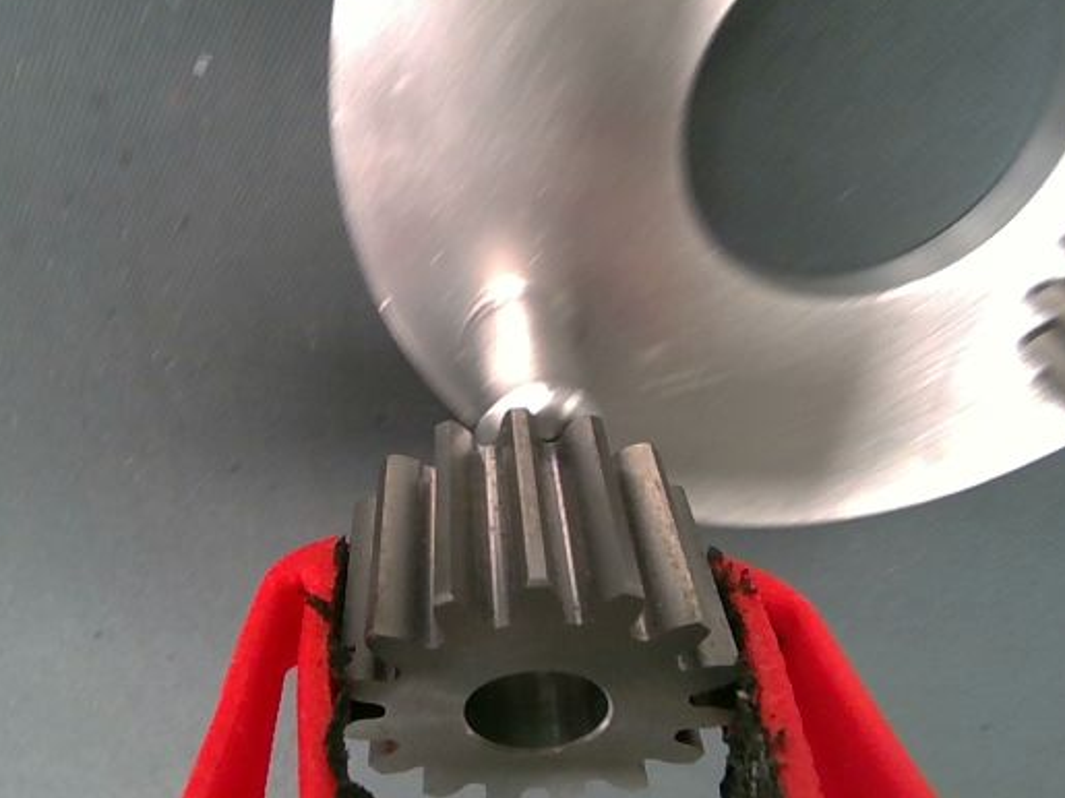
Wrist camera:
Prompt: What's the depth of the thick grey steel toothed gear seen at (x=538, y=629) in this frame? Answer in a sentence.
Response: The distance from the camera to the thick grey steel toothed gear seen at (x=538, y=629) is 7.5 centimetres.

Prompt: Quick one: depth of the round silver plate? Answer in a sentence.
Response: Along the camera's viewing axis, the round silver plate is 9.6 centimetres out.

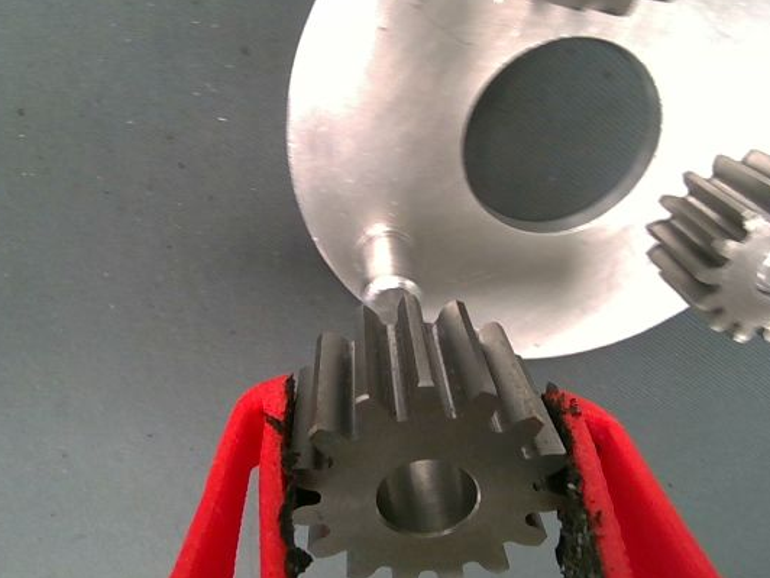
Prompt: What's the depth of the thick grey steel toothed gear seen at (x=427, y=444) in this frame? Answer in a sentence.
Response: The distance from the camera to the thick grey steel toothed gear seen at (x=427, y=444) is 7.9 centimetres.

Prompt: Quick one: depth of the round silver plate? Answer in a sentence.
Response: Along the camera's viewing axis, the round silver plate is 12.8 centimetres out.

